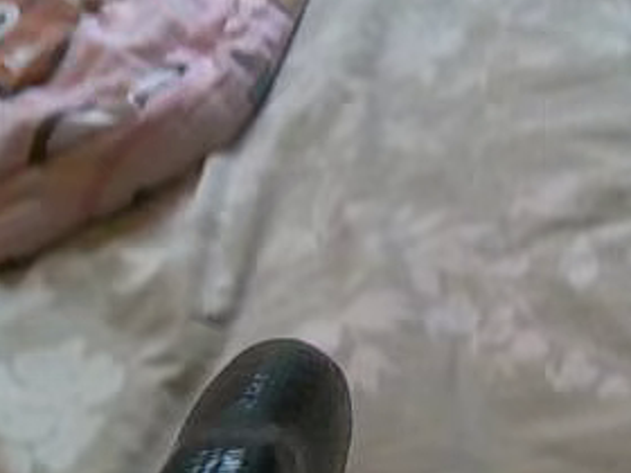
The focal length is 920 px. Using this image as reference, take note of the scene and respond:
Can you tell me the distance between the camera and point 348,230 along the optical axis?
1.829ft

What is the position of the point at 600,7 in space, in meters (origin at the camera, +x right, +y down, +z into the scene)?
(0.201, -0.163, 0.642)

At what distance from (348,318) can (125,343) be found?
13.3cm

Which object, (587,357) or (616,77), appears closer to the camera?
(587,357)

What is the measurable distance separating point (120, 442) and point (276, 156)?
0.226 meters

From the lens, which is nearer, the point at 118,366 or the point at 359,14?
the point at 118,366

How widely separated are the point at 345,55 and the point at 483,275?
25.0 centimetres

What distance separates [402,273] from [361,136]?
13.2 centimetres

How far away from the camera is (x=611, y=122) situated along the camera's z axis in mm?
556

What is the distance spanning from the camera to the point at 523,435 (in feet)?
1.382

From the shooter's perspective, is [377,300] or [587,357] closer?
[587,357]

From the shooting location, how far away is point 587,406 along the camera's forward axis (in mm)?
420

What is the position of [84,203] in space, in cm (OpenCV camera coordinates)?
(-14.7, -1.9, 62.7)

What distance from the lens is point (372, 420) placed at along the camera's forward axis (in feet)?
1.485

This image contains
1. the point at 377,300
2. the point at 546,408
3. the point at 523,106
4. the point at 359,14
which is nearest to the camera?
the point at 546,408

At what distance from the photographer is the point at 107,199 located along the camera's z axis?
629 millimetres

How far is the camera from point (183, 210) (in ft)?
2.019

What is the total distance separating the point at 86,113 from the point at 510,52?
28.4 cm

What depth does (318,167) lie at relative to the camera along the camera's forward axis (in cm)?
60.8

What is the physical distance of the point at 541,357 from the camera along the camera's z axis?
0.449m

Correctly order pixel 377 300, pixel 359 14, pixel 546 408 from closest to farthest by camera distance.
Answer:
pixel 546 408 < pixel 377 300 < pixel 359 14

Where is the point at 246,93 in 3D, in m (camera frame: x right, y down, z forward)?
(-0.046, -0.098, 0.671)

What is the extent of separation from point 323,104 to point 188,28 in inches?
5.34
